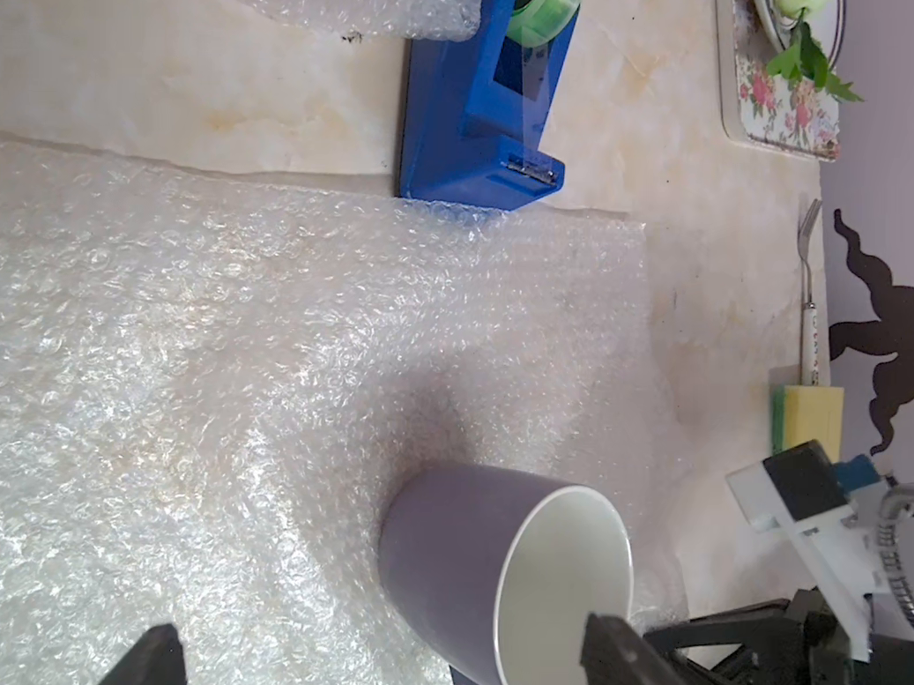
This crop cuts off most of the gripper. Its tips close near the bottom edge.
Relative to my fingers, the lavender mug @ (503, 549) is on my right.
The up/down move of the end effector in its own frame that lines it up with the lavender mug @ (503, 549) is 3.2 inches down.
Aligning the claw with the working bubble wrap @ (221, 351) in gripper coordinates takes 2.5 inches to the left and 1.1 inches down.
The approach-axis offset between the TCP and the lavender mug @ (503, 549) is 4.1 inches.
